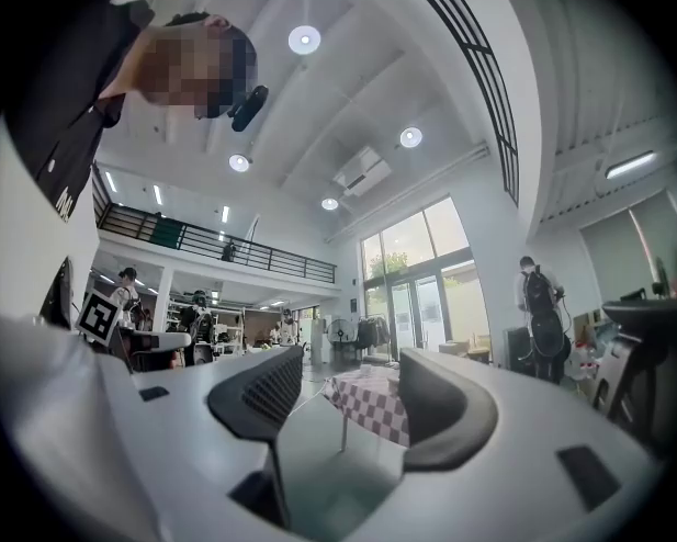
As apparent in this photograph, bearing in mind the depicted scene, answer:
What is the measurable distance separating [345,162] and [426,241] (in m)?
3.487

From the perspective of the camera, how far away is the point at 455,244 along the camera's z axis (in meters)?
3.511

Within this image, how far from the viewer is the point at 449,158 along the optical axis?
134.21 inches

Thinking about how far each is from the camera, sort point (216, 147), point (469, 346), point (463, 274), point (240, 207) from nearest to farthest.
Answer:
point (469, 346) < point (463, 274) < point (216, 147) < point (240, 207)

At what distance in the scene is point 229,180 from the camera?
5.040 meters

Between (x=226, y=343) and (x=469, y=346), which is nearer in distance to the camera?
(x=469, y=346)

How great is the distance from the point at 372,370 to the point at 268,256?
16.021ft

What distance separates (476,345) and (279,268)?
18.935ft

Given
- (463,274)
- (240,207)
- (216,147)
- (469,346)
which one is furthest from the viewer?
(240,207)

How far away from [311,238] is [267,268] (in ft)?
7.566

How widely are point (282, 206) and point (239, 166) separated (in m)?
2.733

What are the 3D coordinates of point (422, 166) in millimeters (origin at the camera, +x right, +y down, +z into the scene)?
(2496, -3138, 4064)

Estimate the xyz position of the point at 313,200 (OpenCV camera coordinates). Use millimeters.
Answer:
(-1019, -2815, 6225)

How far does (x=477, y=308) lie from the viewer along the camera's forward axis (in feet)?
9.490

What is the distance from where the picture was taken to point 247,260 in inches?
184.97

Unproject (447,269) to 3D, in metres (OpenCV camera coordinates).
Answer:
(2.688, -0.035, 3.616)

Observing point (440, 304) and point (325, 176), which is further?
point (325, 176)

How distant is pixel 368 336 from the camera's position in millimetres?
4505

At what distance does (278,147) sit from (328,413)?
641.8cm

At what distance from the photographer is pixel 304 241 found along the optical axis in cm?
639.4

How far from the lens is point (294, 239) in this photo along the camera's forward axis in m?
6.133

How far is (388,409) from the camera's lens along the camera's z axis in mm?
790
